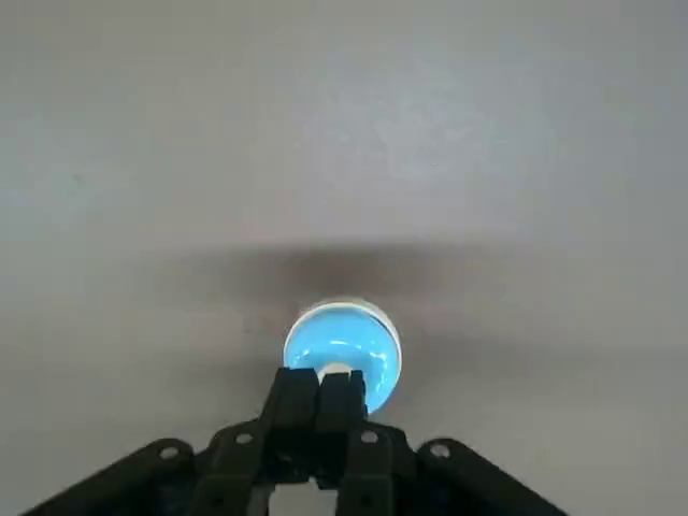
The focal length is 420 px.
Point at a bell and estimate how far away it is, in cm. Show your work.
Pixel: (335, 345)
Edge pixels: (298, 319), (399, 374)
Size in pixels = √((399 − 298)² + (374 − 319)²) = 115 px
Physical size ≈ 5.9 cm
Distance from the camera = focal length × physical size / size in pixels = 420 × 5.9 / 115 = 21.5 cm
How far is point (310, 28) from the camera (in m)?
0.20
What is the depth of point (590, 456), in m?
0.23
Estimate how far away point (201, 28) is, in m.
0.21
